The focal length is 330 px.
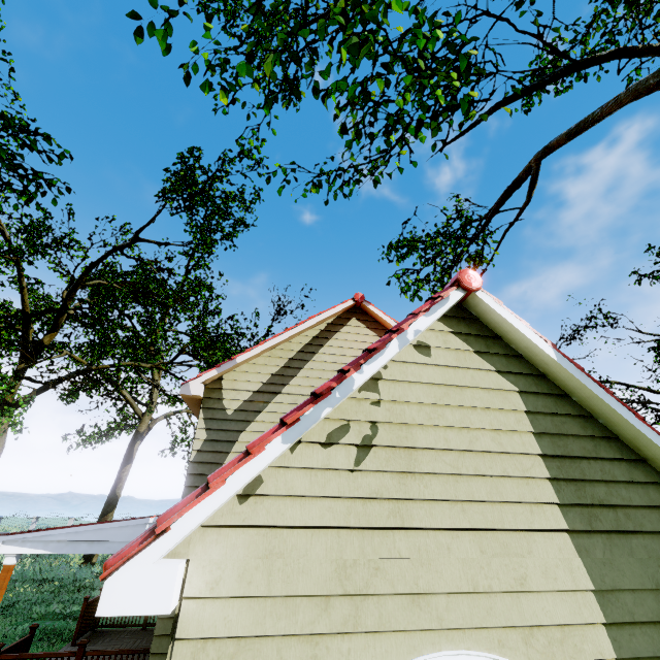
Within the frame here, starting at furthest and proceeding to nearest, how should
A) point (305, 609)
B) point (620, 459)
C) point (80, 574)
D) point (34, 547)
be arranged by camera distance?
point (80, 574), point (34, 547), point (620, 459), point (305, 609)

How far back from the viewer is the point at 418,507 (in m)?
3.31

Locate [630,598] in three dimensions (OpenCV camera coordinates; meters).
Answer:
(2.99, 2.67, 3.28)

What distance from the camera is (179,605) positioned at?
2.64 metres

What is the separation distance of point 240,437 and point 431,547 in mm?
5738

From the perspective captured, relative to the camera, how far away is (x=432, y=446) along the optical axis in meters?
3.62

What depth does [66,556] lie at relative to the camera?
23.6m

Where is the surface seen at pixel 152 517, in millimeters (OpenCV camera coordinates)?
(-3742, 3937, 6941)

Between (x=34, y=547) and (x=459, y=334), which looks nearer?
(x=459, y=334)

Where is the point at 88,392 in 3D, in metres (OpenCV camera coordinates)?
(-16.47, 4.25, 22.47)

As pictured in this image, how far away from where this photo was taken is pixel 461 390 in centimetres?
402

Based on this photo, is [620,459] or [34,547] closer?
[620,459]

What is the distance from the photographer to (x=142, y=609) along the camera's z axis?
237cm

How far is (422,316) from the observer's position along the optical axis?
4.05 meters

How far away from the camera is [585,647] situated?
9.87ft

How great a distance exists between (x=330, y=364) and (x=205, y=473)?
4.06 m

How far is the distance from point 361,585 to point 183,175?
17.3 meters

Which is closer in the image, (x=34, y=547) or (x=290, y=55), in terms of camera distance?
(x=290, y=55)

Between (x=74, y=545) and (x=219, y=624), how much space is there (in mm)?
6028

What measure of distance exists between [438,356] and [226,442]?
5.81 m

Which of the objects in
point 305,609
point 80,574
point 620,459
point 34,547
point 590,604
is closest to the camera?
point 305,609

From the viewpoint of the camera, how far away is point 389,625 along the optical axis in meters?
2.81

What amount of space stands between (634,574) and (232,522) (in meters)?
4.10
